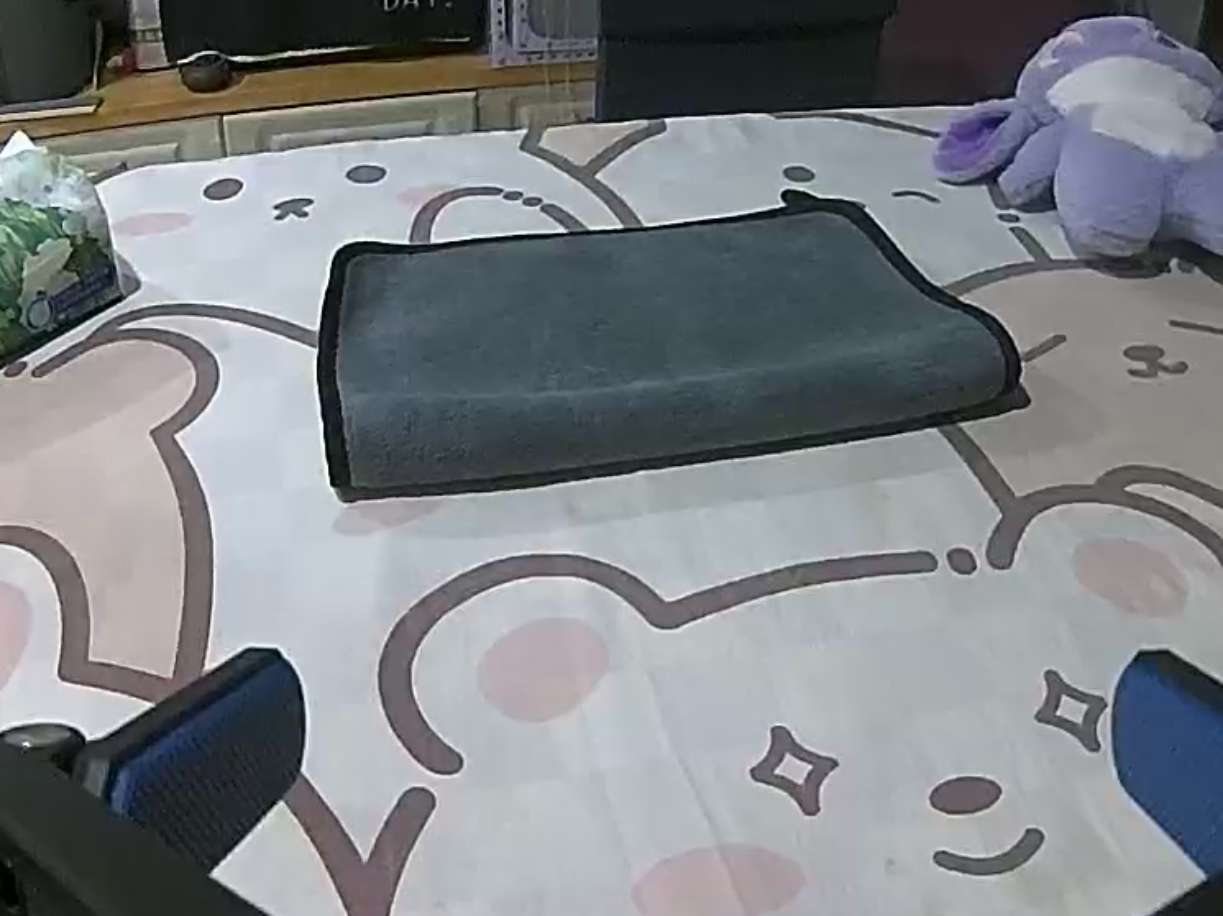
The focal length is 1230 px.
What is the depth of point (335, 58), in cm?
222.9
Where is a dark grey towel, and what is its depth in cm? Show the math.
Position in the image: (578, 352)
Opposite edges: (319, 377), (969, 306)
Span in pixels = √((969 - 319)² + (377 - 306)²) = 654 px
True span ≈ 30.2 cm
Depth = focal length · true span / span in pixels = 1230 · 30.2 / 654 = 56.8 cm
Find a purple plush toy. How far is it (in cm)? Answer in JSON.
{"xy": [1125, 130], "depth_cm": 68.2}
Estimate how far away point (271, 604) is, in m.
0.424
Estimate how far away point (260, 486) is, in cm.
47.8
